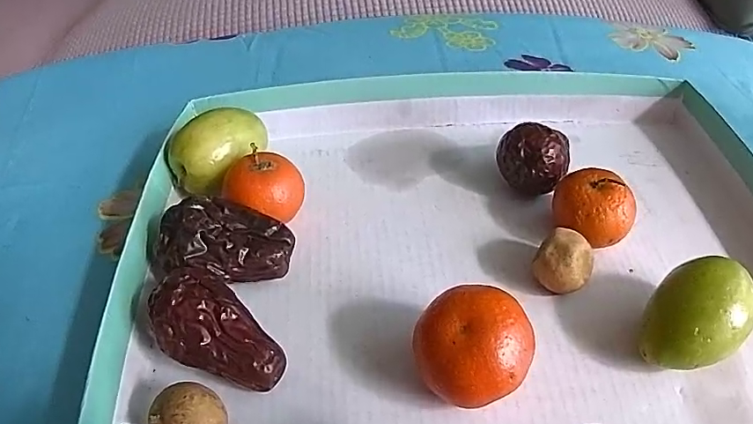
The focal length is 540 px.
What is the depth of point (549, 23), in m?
0.377
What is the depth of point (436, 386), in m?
0.167
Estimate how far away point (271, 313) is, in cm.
20.8
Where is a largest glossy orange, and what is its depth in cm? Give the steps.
Position in the image: (475, 339)
Endpoints: (418, 372), (527, 318)
Size in the image = √((527 − 418)² + (372 − 318)²) = 122 px
Actual size ≈ 3.8 cm
Depth = focal length × actual size / size in the image = 540 × 3.8 / 122 = 16.8 cm
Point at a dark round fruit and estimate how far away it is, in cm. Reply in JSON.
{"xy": [534, 152], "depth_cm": 22.4}
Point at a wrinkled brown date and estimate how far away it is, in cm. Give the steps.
Position in the image: (201, 323)
Endpoints: (163, 280), (257, 390)
Size in the image = √((257 − 163)² + (390 − 280)²) = 145 px
Actual size ≈ 5.1 cm
Depth = focal length × actual size / size in the image = 540 × 5.1 / 145 = 19.0 cm
